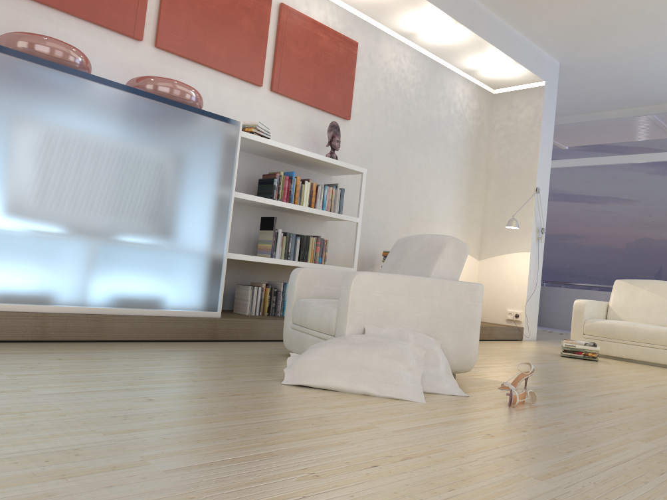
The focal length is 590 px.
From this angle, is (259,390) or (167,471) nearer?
(167,471)

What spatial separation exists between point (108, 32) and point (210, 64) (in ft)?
2.69

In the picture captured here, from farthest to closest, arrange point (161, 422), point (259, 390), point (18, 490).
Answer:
1. point (259, 390)
2. point (161, 422)
3. point (18, 490)

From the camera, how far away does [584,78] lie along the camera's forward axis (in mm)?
8027

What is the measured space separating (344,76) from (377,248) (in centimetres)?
180

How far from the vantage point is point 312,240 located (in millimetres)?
5109

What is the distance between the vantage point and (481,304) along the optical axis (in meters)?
3.41

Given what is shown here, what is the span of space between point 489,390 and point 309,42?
3660mm

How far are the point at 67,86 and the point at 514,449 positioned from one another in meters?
2.98

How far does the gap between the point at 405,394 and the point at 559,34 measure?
5617mm

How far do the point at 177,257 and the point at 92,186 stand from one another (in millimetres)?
711

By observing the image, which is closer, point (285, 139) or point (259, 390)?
point (259, 390)

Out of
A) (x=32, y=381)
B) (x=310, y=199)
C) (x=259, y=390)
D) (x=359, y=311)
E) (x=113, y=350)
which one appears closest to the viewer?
(x=32, y=381)

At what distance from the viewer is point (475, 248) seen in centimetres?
766

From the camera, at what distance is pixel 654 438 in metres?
2.42

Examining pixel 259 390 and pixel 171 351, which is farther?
pixel 171 351

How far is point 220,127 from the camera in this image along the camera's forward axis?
4.06 meters

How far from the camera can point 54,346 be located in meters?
3.20

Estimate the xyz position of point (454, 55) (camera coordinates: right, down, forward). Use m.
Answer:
(1.41, -2.26, 6.82)

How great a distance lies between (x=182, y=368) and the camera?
2.91 m

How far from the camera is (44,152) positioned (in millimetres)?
3268

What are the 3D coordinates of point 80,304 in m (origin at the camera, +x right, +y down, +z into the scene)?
(-1.48, 0.32, 3.44)

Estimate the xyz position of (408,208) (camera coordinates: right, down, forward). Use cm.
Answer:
(85, -47, 665)
